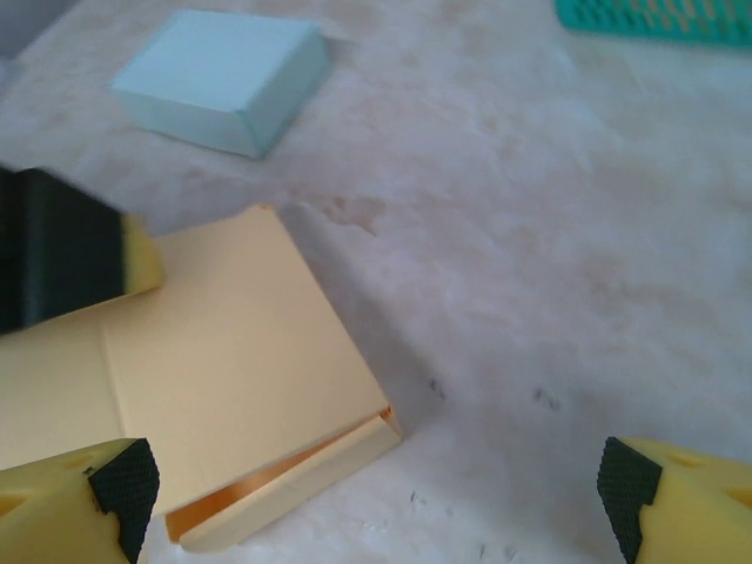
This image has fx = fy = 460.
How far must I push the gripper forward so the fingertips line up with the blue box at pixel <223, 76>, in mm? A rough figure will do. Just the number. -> 305
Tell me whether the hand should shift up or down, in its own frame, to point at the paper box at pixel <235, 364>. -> down
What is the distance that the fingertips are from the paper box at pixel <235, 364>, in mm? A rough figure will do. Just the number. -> 124
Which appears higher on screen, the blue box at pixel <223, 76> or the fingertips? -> the blue box at pixel <223, 76>
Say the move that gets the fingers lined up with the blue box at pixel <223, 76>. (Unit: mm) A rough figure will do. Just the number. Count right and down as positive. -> [-112, -65]
